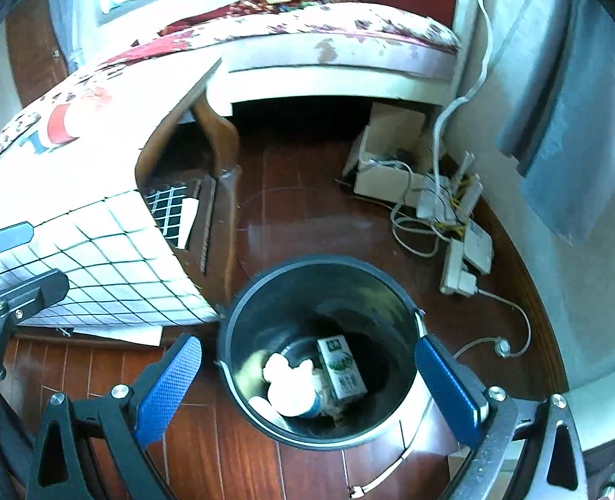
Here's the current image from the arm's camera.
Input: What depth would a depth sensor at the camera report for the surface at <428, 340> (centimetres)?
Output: 9.3 cm
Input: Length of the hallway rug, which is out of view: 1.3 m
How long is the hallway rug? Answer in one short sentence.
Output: The hallway rug is 1.3 m long.
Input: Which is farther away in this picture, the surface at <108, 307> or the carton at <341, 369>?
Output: the carton at <341, 369>
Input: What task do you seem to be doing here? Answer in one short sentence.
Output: I seem to be putting items into a bucket or taking them out of it.
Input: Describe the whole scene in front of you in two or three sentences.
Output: I'm looking down at a dark wooden floor in a room with a bed at the back and a table covered by a white cloth with a dark grid pattern on the left. A black bucket with a few things in it, including a white object and a small box, stands in the foreground. On the right, white cables and electrical devices lie near an open cardboard box by the wall, with blue-grey fabric hanging above.
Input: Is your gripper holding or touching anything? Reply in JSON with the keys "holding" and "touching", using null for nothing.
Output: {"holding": null, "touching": null}
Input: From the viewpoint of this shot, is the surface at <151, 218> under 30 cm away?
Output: yes
